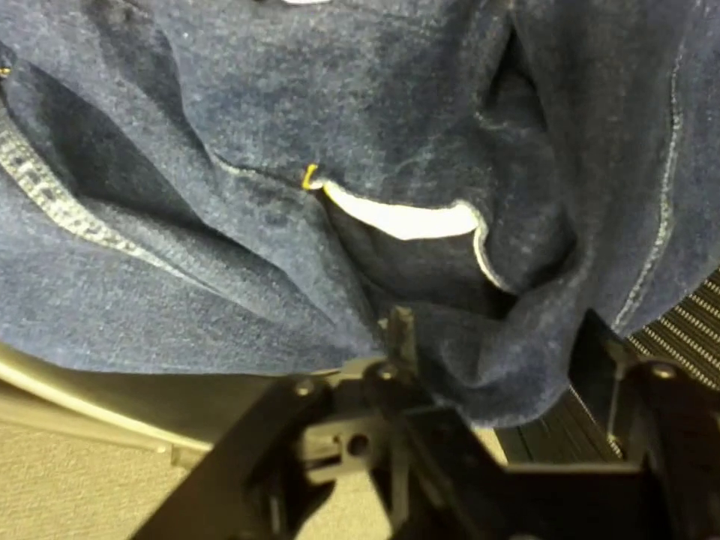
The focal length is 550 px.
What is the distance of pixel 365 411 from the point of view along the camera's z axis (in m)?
0.118

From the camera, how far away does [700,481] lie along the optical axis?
0.081 meters

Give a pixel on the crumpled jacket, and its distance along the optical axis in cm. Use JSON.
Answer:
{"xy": [323, 98], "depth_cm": 18.6}

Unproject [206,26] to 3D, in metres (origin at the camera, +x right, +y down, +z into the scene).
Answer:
(-0.048, -0.077, 0.177)

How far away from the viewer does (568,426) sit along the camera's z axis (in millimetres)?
307

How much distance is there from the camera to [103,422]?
355 millimetres

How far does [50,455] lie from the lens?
0.358 meters

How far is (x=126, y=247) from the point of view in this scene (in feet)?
0.812

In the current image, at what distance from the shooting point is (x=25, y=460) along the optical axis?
354 mm

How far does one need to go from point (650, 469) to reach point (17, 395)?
1.219 feet

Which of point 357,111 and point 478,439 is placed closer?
point 478,439

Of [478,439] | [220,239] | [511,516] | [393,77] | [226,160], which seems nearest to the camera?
[511,516]

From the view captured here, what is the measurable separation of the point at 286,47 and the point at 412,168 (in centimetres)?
5.7

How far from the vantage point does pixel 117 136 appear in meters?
0.234

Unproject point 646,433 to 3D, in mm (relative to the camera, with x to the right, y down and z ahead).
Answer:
(52, 29, 97)

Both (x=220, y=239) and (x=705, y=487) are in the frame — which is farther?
(x=220, y=239)

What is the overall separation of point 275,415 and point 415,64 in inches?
4.92
